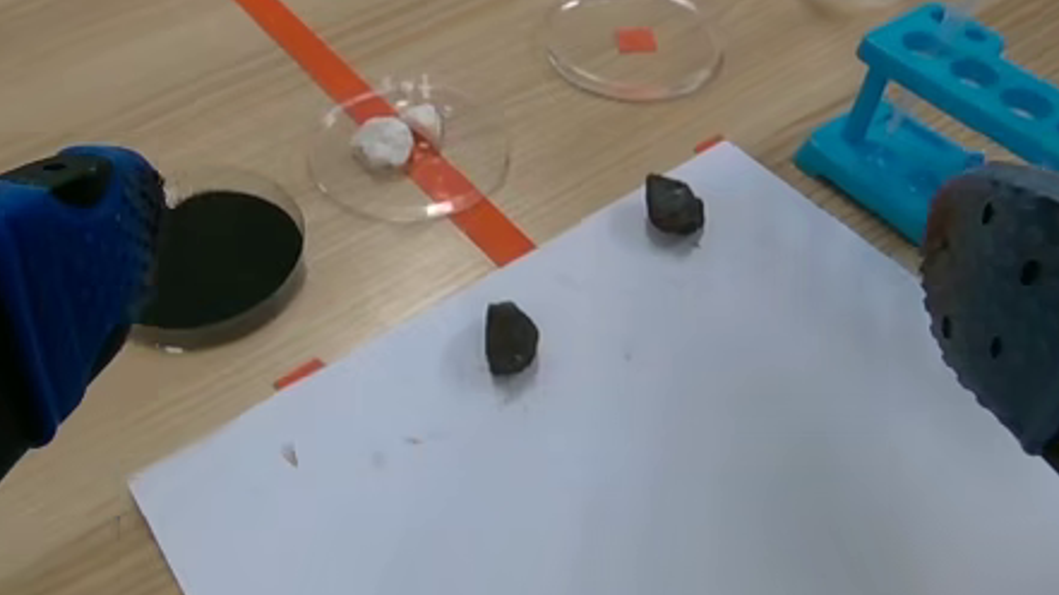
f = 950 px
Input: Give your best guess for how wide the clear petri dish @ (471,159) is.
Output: about 9.1 cm
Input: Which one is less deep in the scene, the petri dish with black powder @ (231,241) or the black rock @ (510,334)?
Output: the black rock
